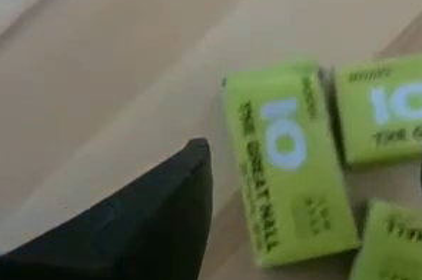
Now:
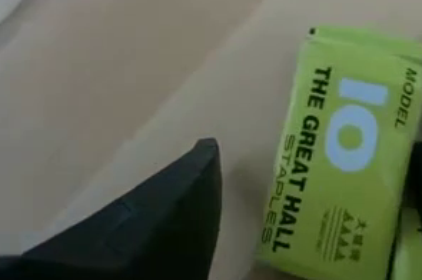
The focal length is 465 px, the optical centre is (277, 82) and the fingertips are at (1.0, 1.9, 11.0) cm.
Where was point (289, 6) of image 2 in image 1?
[222, 52]
